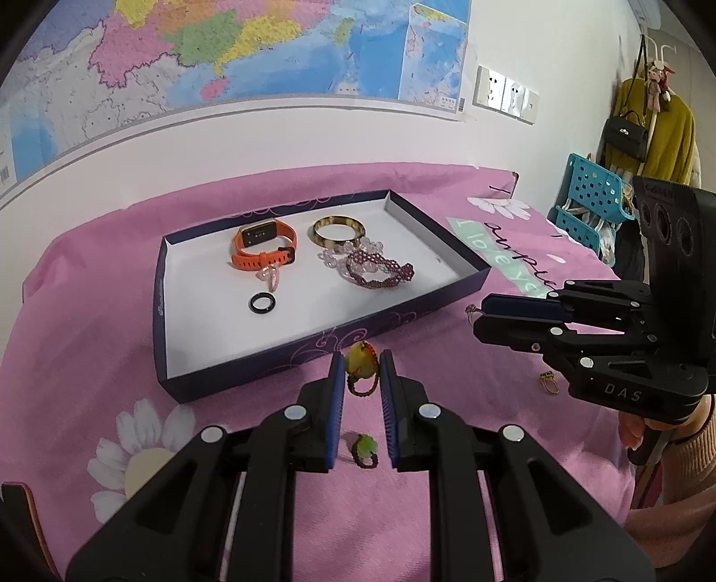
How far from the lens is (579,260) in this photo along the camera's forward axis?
362mm

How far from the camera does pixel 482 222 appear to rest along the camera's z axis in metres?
0.369

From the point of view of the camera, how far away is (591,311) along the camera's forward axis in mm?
130

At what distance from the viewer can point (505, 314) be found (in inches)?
6.12

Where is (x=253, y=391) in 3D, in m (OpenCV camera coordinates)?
(-0.074, 0.070, 0.170)

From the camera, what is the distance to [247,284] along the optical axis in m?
0.244

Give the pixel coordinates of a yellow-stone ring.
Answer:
[360, 364]

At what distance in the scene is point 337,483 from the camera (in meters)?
0.132

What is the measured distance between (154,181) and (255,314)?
265 mm

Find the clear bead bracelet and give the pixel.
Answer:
(334, 260)

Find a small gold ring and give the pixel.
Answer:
(549,383)

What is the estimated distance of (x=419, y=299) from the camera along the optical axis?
21.5 centimetres

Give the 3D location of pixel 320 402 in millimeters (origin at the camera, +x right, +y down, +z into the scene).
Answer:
(-14, 39, 87)

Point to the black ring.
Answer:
[263,303]

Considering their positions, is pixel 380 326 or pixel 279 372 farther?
pixel 380 326

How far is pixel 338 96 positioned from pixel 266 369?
1.212 ft

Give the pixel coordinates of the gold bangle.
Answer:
[339,229]

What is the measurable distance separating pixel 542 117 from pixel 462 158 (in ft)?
1.112

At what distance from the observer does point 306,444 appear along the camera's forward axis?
0.232ft

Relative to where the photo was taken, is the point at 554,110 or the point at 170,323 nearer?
the point at 170,323

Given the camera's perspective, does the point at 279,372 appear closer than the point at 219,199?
Yes

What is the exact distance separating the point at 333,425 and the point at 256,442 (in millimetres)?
25

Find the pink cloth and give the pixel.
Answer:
(90,340)
